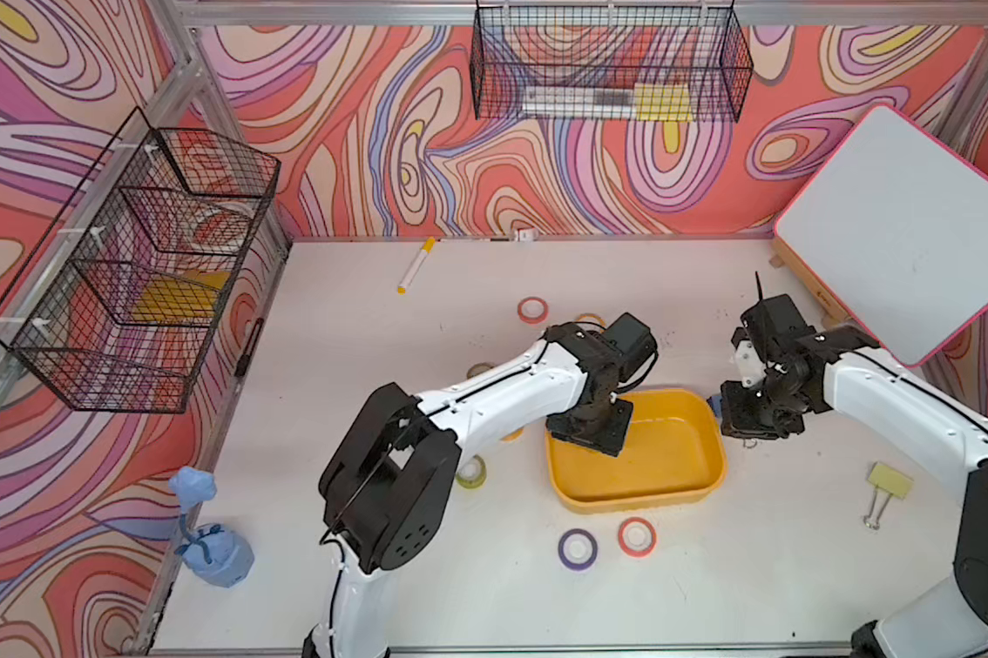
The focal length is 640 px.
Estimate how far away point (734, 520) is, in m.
0.89
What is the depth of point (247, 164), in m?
0.87
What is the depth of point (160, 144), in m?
0.84
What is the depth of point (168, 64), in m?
0.92
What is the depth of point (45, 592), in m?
0.70
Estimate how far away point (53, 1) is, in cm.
70.8
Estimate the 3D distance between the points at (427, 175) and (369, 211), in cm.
14.3
